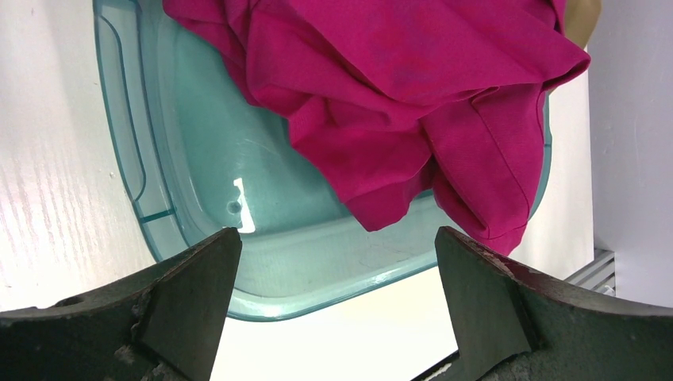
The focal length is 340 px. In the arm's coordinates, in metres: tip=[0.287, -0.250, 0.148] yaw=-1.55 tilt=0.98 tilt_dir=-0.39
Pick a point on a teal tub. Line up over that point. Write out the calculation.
Teal tub: pixel (144, 159)
Spot straight below the gripper: (246, 213)
Offset right in the picture ≈ -0.071 m
Offset up in the picture ≈ 0.034 m
Picture right, in the arm's axes = (cos(yaw), sin(yaw)) = (cos(-1.55), sin(-1.55)) = (0.021, -1.000)
Picture up, in the arm's axes = (-sin(yaw), cos(yaw)) = (1.000, 0.021)
Move = offset right × picture right + offset up × picture up = -0.071 × (0.021, -1.000) + 0.034 × (1.000, 0.021) = (0.033, 0.072) m
Target = tip + move = (0.287, -0.250) + (0.033, 0.072) = (0.320, -0.178) m
Distance to move = √(0.033² + 0.072²) = 0.079 m
Lined up already (within 0.02 m)? 0.079 ≥ 0.02, so no
